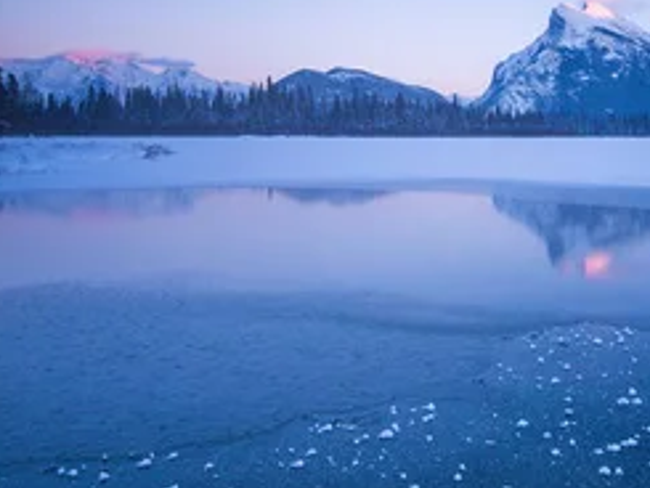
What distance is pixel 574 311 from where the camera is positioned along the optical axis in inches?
563

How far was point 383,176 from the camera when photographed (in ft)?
177

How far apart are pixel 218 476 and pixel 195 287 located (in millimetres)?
9707

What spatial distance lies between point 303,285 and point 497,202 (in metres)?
19.2

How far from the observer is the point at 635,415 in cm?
925

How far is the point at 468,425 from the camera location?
9580 mm

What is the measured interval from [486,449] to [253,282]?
10.5 meters

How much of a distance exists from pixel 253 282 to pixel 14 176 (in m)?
42.1

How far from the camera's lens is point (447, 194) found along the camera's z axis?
39.3 metres

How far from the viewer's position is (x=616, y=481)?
25.3 feet

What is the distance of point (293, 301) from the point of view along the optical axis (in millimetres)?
16486

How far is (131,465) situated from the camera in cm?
944

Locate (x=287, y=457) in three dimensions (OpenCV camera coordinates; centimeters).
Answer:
(-30, 252, 918)

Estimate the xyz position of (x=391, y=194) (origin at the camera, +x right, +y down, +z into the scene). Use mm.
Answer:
(3962, -2765, 39861)

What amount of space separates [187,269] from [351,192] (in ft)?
73.0

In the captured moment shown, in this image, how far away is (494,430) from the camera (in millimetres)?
9337

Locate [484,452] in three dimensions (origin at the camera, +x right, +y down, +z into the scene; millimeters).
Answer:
(2018, 2558, 8787)

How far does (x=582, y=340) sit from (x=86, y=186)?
4009cm
